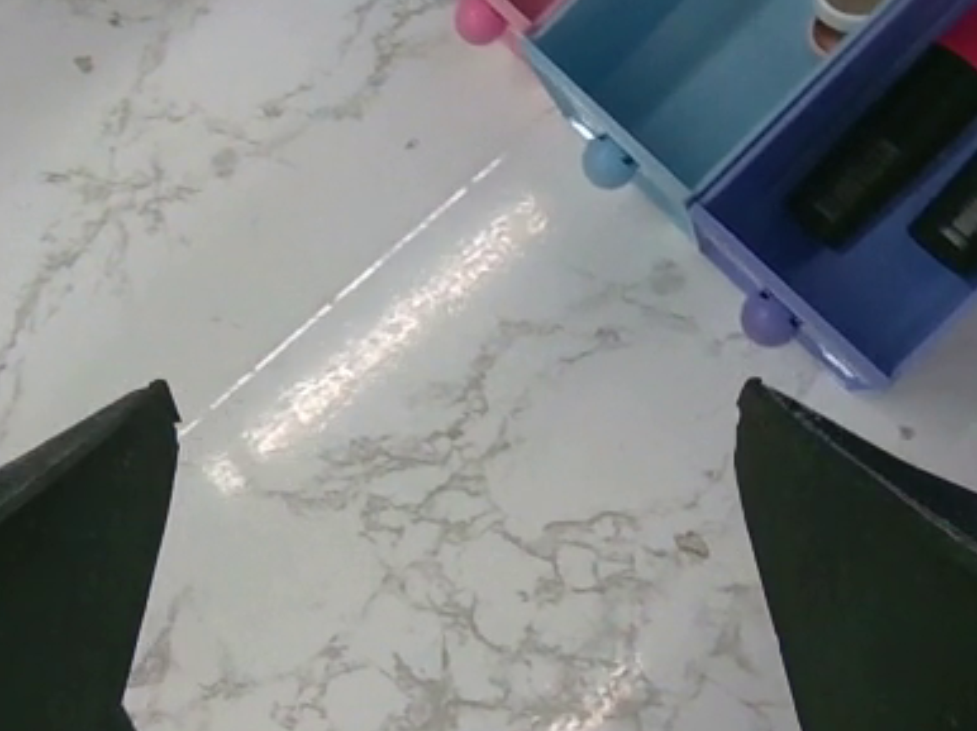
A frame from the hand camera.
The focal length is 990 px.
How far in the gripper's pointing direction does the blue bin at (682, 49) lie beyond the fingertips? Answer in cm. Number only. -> 22.4
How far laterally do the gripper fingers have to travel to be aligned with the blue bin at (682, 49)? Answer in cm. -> 8.4 to the right
